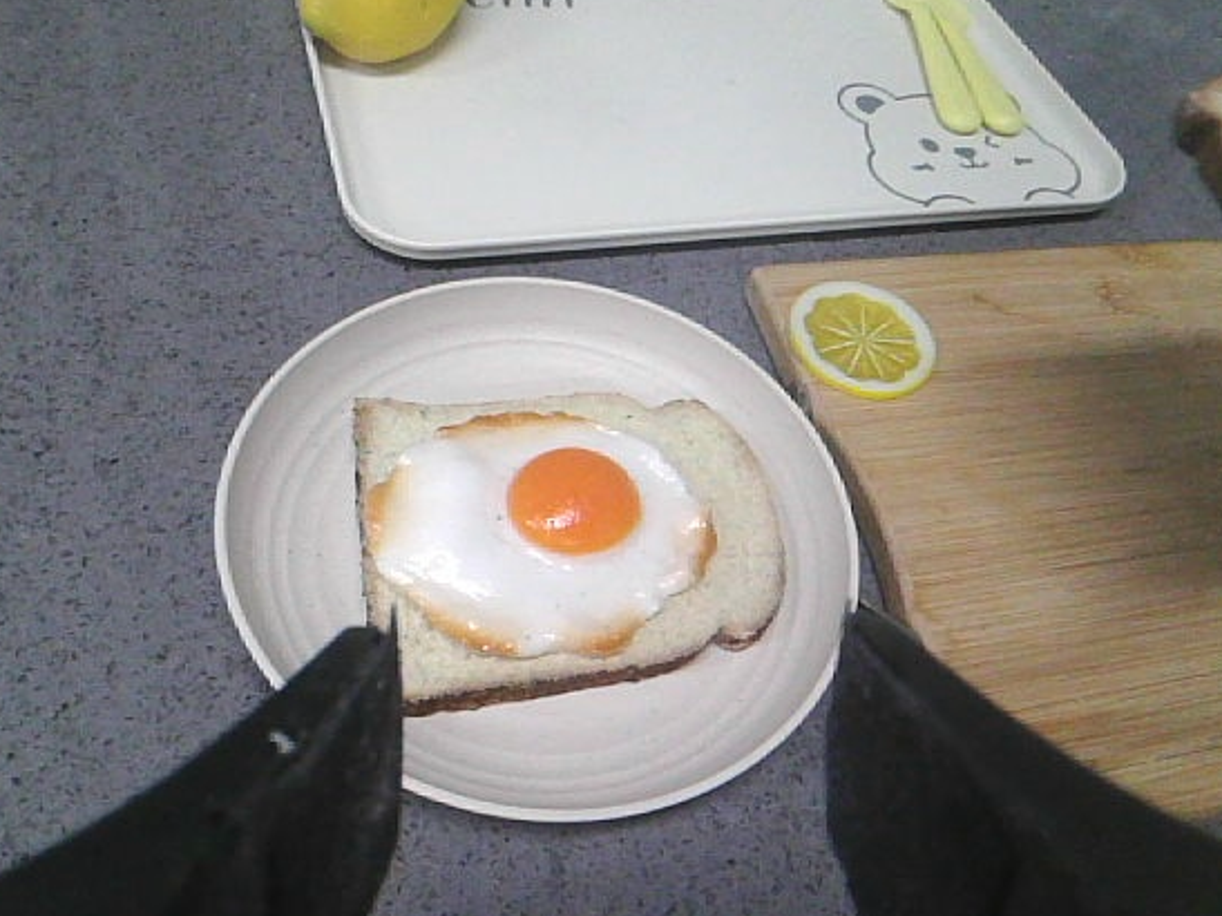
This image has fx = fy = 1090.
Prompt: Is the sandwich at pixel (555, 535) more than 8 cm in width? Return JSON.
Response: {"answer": true}

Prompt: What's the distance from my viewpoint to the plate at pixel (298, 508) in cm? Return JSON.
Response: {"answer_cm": 34.7}

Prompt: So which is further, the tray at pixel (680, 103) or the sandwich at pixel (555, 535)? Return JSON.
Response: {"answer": "tray"}

